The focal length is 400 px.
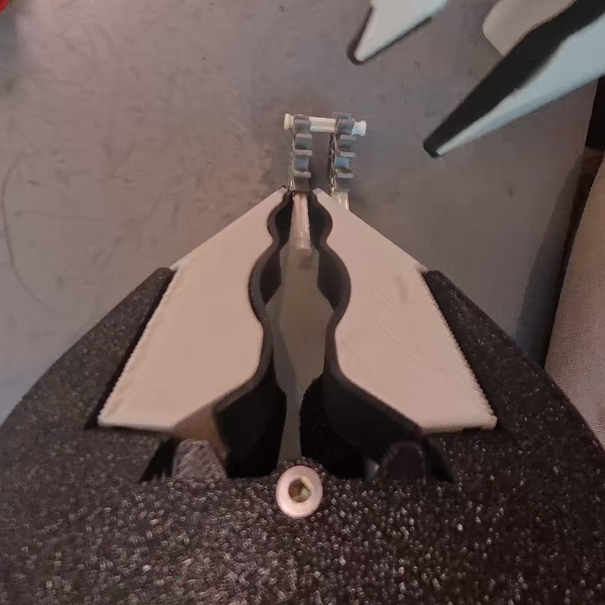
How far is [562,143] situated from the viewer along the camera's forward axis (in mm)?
238

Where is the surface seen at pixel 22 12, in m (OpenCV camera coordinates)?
(-0.098, -0.102, 0.124)

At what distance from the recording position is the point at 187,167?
0.484ft

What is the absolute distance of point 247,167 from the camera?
6.18 inches

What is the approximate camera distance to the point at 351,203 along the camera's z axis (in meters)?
0.18

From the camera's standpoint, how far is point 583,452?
0.07m

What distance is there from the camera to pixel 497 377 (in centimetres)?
7.5

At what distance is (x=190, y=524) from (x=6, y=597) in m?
0.02

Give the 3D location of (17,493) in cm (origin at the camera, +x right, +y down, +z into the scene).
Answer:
(-3.9, 2.5, 6.1)

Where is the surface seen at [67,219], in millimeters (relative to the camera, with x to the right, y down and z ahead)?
(-79, -30, 132)

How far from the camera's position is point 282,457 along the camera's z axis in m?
0.16

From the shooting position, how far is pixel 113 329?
0.08m

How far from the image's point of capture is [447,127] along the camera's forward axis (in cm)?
13.3
